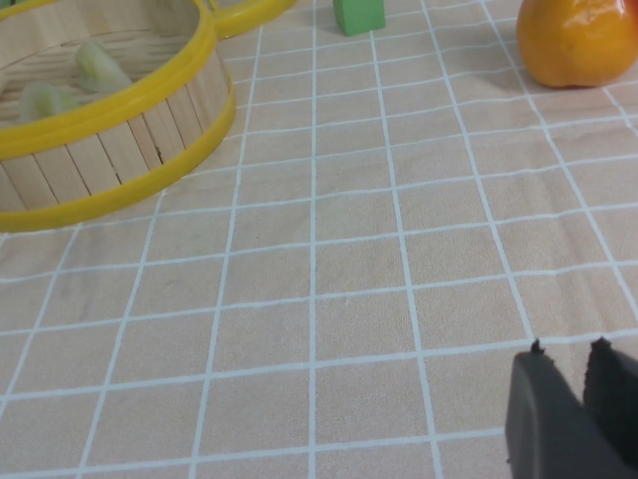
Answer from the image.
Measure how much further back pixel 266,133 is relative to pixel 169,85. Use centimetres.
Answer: 5.8 centimetres
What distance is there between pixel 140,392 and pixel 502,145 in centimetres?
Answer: 25.4 centimetres
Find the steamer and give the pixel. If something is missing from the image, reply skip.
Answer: 57,127
